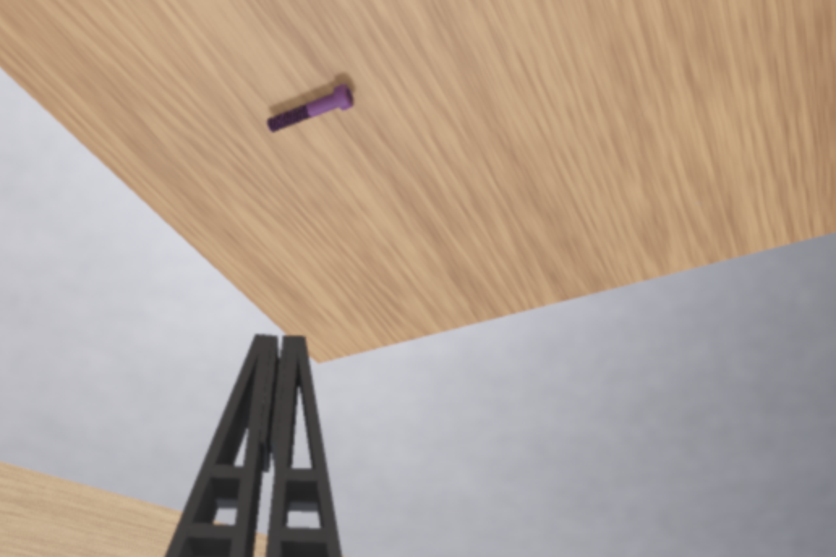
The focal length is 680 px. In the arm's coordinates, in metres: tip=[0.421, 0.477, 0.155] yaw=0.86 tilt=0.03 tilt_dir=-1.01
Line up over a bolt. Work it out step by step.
Bolt: pixel (313, 109)
Where the gripper would land: (322, 2)
Error right in the image ≈ -0.002 m
Error up in the image ≈ -0.032 m
Image right, in the arm's axes = (cos(yaw), sin(yaw)) = (cos(0.86), sin(0.86)) = (0.652, 0.758)
Image up, in the arm's axes = (-sin(yaw), cos(yaw)) = (-0.758, 0.652)
Move = error right * image right + error up * image up = -0.002 * (0.652, 0.758) + (-0.032) * (-0.758, 0.652) = (0.023, -0.022) m
Target = tip + move = (0.421, 0.477) + (0.023, -0.022) = (0.444, 0.455) m
Distance to move = sqrt(0.023^2 + (-0.022)^2) = 0.032 m
Lined up to begin with (within 0.02 m)? 0.032 >= 0.02, so no
